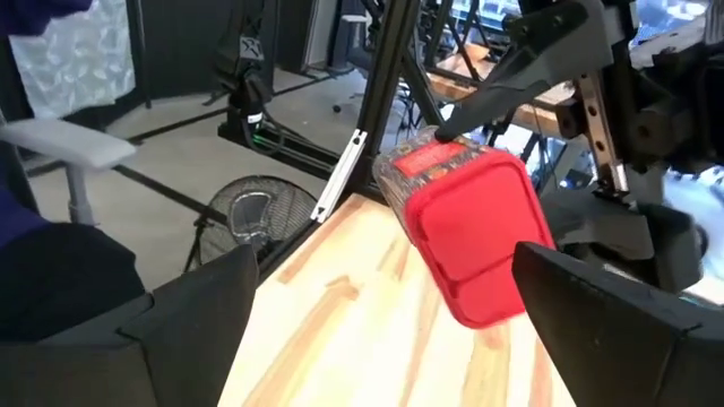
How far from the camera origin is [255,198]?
114.8 centimetres

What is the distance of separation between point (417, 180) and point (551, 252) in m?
0.056

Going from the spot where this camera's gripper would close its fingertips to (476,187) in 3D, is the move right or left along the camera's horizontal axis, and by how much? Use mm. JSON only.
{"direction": "right", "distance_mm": 31}

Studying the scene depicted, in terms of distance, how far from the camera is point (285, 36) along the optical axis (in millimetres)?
3572

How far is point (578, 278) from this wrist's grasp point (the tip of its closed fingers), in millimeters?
47

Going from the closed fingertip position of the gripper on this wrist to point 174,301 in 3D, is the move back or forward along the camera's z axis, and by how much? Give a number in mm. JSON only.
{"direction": "back", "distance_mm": 39}

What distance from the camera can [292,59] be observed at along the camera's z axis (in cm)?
377.7

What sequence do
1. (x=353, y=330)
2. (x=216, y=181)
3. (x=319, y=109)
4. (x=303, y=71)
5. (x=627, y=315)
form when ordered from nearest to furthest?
(x=627, y=315) → (x=353, y=330) → (x=216, y=181) → (x=319, y=109) → (x=303, y=71)

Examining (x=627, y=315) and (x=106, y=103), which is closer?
(x=627, y=315)

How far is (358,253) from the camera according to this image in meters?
0.484

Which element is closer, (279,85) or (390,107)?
(390,107)

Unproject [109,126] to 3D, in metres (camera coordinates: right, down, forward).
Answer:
(-1.581, -0.474, 2.302)

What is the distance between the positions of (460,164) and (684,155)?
0.114m

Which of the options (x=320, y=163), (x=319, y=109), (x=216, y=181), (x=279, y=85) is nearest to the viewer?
(x=320, y=163)

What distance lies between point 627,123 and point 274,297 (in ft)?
1.115

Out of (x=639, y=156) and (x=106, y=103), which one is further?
(x=106, y=103)

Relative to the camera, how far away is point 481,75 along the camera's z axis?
1767 mm

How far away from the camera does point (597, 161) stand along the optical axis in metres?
0.198

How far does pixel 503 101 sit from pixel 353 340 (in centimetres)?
28.6

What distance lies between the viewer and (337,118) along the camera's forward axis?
127.25 inches

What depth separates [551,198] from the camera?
217 millimetres

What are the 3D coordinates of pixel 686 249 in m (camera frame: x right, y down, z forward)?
(0.160, 0.024, 0.178)

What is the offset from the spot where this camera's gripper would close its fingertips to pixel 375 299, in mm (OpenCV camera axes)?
(7, 94, 315)

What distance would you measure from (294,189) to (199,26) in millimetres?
2362

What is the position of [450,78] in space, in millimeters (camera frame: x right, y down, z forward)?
(388, -520, 1559)

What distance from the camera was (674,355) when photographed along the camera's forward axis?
64 millimetres

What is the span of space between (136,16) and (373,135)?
254.0 centimetres
